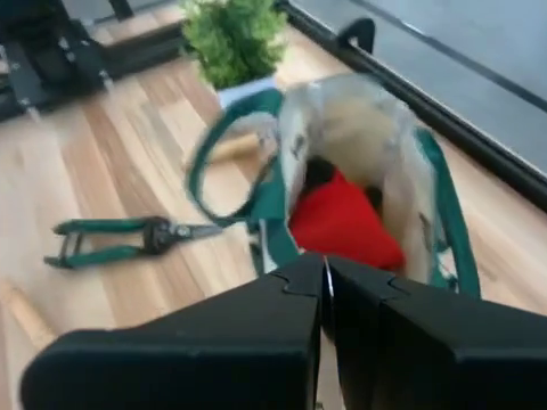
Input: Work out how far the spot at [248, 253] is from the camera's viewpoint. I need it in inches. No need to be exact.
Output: 14 in from the camera.
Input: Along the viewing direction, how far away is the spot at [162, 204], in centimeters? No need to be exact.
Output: Approximately 41 cm.
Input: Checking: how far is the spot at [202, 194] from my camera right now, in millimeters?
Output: 405 mm, roughly.
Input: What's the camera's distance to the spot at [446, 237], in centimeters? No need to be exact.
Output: Maybe 22 cm.
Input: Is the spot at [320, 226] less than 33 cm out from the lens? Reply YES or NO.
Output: YES
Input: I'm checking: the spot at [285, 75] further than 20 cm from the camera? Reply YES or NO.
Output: YES
